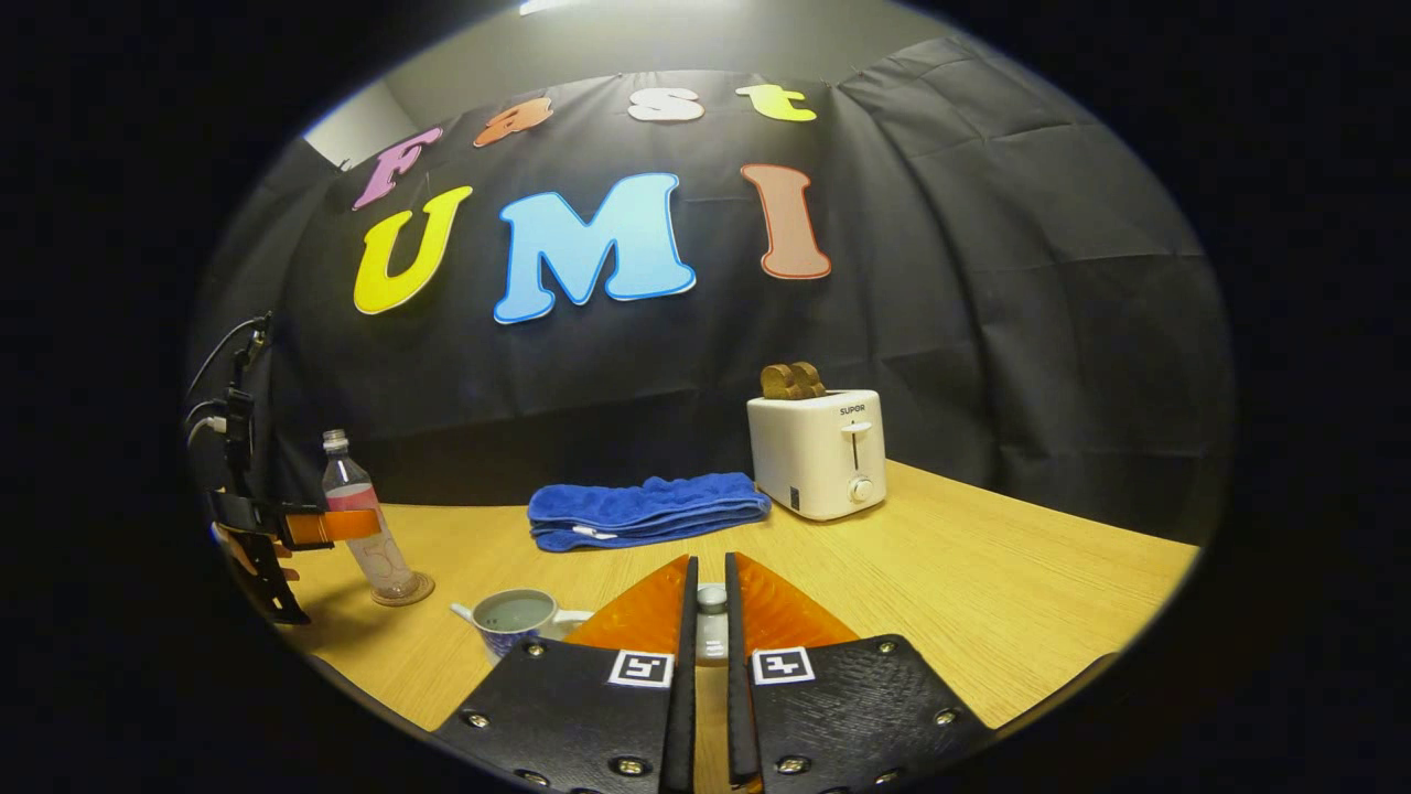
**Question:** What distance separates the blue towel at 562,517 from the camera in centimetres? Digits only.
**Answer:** 44.7

